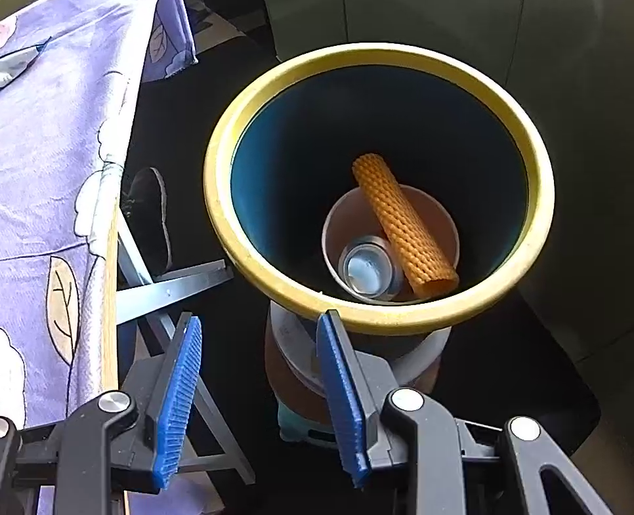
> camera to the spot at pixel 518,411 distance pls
75.4 centimetres, roughly.
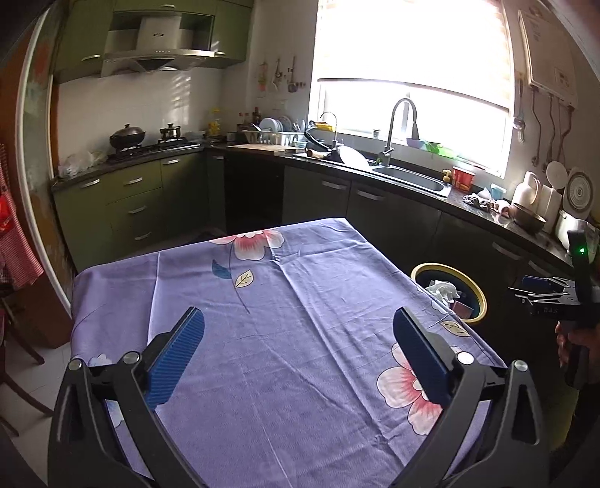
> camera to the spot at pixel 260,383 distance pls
23.7 centimetres, roughly.
